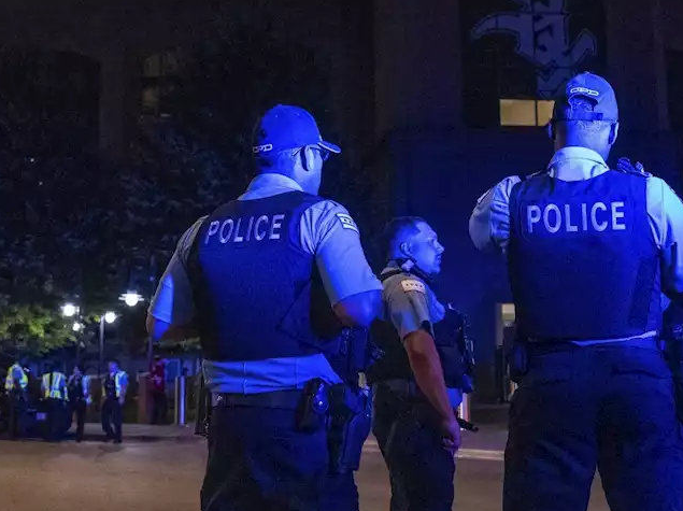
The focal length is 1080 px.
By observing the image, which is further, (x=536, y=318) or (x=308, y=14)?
(x=308, y=14)

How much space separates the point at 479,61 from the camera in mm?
36169

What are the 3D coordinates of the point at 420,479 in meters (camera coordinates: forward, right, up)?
(4.59, 0.34, -0.95)

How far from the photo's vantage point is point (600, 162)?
346cm

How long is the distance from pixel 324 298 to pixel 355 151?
3418cm

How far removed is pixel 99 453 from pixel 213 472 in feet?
53.7

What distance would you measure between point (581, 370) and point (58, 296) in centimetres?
2970

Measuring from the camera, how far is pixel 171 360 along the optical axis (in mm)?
31730

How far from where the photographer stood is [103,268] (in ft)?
105

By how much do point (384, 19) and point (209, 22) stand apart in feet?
25.9

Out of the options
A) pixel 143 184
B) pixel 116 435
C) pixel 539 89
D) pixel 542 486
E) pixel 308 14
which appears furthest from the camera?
pixel 308 14

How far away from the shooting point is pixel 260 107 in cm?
2926

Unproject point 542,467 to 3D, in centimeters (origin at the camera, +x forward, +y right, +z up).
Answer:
(323, 61, -64)

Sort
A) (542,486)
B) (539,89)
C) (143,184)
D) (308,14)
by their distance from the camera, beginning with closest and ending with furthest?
1. (542,486)
2. (143,184)
3. (539,89)
4. (308,14)

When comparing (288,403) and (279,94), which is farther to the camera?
(279,94)

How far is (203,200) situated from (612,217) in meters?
25.3

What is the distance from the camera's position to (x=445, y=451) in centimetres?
462

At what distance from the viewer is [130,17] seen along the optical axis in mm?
44953

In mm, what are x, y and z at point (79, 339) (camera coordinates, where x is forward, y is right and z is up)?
(33043, -7878, -2515)

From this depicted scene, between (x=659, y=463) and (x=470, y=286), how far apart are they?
3190cm

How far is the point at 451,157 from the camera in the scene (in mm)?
35591

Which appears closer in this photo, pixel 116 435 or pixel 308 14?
pixel 116 435

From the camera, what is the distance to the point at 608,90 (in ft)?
11.3
